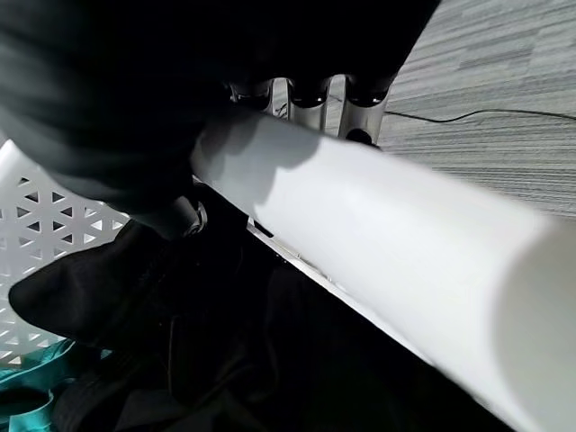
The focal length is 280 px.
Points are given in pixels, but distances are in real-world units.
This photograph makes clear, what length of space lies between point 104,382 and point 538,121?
35.92 inches

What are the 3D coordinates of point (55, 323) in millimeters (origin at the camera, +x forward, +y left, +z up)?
(139, 107, -46)

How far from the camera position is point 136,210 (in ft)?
0.228

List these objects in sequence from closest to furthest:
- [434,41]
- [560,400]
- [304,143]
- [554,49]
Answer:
[560,400] → [304,143] → [554,49] → [434,41]

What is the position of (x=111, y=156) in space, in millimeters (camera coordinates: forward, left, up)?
(52, 29, 13)

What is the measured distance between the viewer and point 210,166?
0.079m

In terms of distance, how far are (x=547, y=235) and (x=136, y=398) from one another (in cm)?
16.2

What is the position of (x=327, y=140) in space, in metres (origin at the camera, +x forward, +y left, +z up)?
(0.062, -0.011, 0.019)

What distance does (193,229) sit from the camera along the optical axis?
0.087 meters

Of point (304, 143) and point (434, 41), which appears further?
point (434, 41)

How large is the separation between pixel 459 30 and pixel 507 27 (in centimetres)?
14.4

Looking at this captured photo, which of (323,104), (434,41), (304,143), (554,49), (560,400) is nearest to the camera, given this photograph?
(560,400)

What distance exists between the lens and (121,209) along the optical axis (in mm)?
70

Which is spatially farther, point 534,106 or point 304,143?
point 534,106

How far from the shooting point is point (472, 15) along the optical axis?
89.9cm

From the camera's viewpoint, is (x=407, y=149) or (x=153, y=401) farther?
(x=407, y=149)

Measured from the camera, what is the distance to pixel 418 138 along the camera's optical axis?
0.828 metres

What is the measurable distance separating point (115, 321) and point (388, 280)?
0.137 meters

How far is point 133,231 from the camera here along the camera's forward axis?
0.444 feet

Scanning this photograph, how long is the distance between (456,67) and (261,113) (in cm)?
105.2

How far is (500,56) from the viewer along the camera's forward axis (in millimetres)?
771

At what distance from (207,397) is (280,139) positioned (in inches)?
4.56

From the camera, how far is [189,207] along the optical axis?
8.0 centimetres
